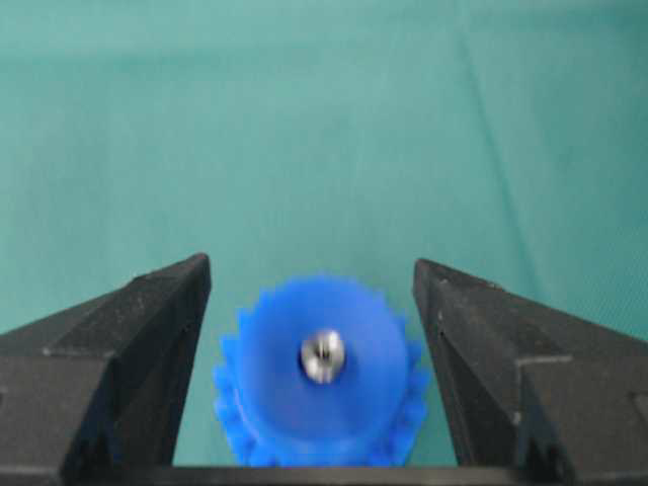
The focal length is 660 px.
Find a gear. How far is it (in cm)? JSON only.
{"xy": [321, 404], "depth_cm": 17.5}
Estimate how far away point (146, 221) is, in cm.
25.1
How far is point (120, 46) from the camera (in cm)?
29.2
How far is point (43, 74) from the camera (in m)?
0.284
